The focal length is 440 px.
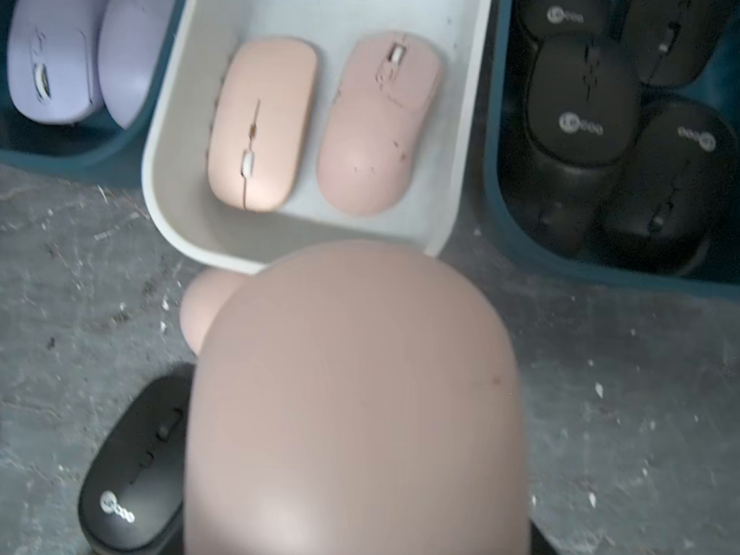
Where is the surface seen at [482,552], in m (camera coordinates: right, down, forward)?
(0.016, 0.037, 0.065)

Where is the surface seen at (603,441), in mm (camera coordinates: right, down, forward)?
(134, 88, 258)

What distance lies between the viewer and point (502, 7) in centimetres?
22.4

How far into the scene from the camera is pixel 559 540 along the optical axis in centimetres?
25.2

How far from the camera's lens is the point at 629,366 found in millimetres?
263

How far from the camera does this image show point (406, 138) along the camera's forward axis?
248mm

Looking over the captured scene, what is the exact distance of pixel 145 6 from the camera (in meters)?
0.266

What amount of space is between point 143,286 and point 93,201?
0.066 m

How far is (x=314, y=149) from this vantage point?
27.3 centimetres

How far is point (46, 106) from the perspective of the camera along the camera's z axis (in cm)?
27.1

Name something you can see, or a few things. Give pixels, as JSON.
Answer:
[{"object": "pink mouse", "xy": [356, 421]}]

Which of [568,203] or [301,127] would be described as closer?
[568,203]

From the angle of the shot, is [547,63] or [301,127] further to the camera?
[301,127]

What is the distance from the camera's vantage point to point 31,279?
28.5cm

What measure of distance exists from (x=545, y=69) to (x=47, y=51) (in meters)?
0.294

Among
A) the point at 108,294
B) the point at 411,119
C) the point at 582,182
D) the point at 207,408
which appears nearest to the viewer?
the point at 207,408

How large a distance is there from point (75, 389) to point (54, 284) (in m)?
0.065
